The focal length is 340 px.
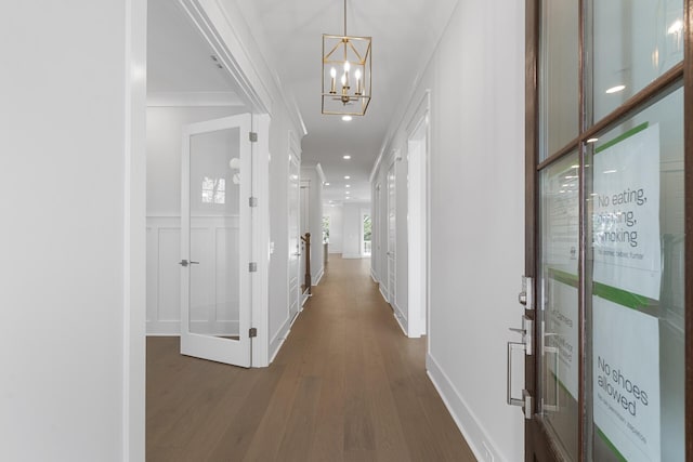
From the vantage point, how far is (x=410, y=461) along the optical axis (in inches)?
71.4

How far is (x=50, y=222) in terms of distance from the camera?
0.81 metres

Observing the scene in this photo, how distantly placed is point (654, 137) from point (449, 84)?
2.03 m

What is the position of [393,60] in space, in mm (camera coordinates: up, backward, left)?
(1562, -3129, -430)

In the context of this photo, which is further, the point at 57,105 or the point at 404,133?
the point at 404,133

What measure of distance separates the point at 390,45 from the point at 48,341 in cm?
296

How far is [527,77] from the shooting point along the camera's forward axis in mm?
1041

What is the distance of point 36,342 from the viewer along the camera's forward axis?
30.7 inches

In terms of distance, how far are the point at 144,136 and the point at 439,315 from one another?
90.7 inches

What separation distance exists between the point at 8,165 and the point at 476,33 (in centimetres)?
208

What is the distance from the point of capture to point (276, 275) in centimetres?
361

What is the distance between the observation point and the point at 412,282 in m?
3.95

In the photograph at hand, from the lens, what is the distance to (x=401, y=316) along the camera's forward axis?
4445mm

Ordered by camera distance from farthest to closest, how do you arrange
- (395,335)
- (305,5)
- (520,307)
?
(395,335)
(305,5)
(520,307)

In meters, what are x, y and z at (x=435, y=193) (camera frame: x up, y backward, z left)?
(0.30, -2.74, -0.71)

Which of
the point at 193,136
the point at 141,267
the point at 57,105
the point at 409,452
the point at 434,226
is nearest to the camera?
the point at 57,105

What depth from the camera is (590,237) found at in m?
0.76

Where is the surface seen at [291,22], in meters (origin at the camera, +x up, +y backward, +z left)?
(1.55, -2.55, 0.41)

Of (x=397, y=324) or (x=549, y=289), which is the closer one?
(x=549, y=289)

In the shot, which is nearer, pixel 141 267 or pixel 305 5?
pixel 141 267

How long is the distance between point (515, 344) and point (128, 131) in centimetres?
135

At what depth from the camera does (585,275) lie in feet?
2.54

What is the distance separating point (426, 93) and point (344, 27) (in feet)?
2.99
